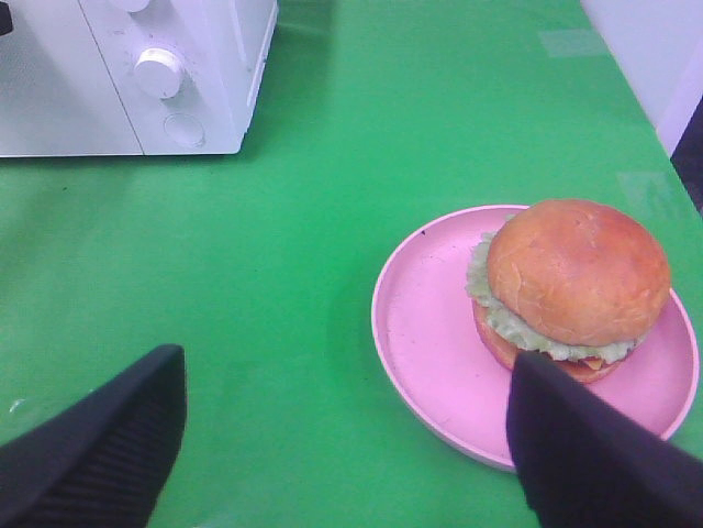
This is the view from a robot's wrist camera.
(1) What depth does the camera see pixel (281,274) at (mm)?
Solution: 431 millimeters.
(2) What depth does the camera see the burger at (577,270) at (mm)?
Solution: 296 millimeters.
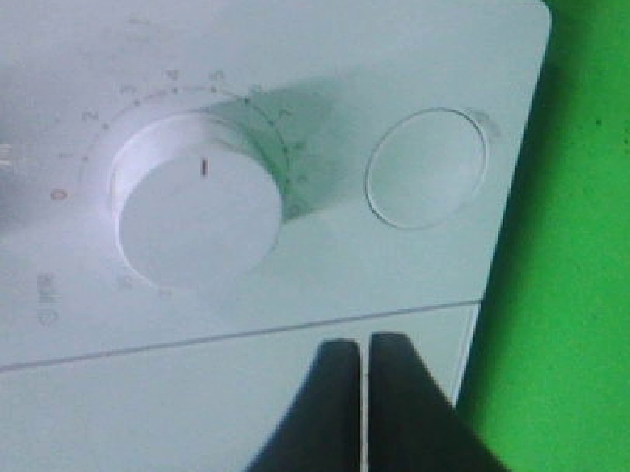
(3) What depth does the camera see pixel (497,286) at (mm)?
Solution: 241 millimeters.
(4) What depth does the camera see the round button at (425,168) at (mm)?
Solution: 191 millimeters.
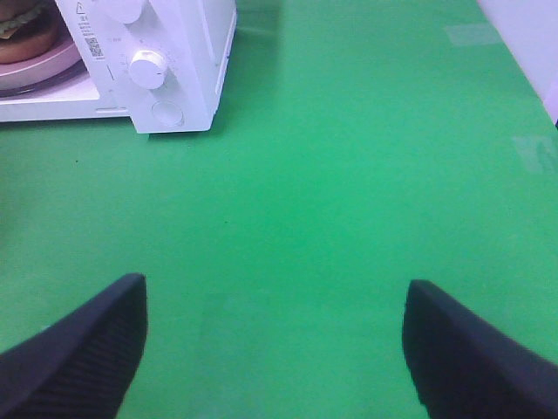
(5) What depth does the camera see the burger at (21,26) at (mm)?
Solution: 574 millimeters.
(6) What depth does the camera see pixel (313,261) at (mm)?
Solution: 417 millimeters.
